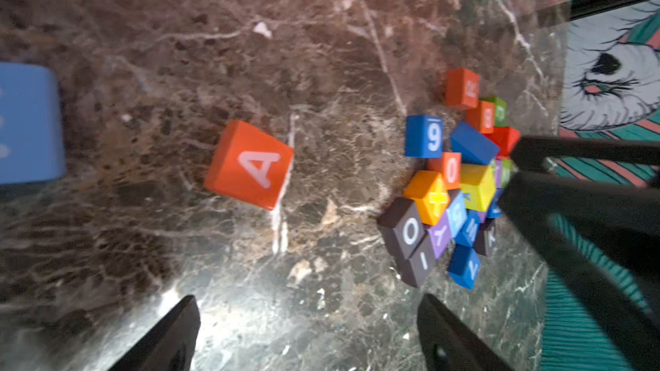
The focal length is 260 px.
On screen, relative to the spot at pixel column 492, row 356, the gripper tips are higher.
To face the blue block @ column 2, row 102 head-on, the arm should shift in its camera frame up.
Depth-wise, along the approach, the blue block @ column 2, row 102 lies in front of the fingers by 5 millimeters.
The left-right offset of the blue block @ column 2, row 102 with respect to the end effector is 80 millimeters left.
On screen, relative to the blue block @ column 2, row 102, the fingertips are lower.
